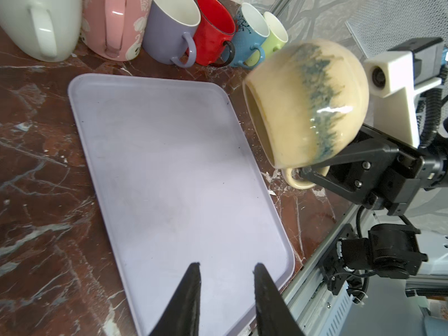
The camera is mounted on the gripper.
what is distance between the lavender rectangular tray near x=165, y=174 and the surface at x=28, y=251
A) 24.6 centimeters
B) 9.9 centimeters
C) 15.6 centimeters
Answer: C
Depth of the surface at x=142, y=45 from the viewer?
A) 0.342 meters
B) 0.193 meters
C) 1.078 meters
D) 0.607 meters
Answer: A
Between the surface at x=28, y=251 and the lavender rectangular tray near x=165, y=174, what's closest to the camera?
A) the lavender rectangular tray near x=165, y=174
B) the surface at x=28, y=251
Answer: B
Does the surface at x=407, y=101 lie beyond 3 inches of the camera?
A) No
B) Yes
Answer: B
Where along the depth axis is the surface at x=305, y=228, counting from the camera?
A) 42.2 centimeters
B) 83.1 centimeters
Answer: A
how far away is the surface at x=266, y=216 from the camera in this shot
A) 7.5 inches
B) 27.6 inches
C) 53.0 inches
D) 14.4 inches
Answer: D
